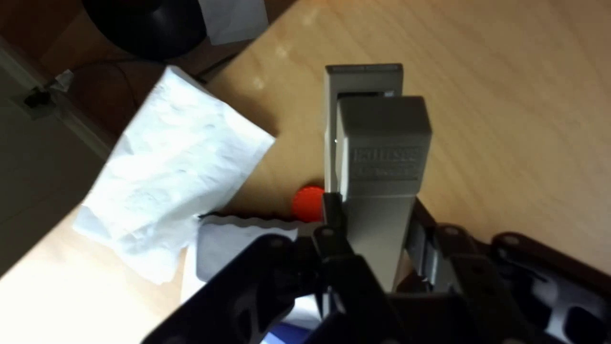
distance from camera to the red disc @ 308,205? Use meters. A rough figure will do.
0.28 meters
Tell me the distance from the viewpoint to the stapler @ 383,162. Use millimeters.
127 millimeters
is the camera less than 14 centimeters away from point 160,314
no
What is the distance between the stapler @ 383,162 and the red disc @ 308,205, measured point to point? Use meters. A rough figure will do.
0.16 meters
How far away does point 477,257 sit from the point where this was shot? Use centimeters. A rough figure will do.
10 centimeters
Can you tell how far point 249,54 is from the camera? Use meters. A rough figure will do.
0.24 meters
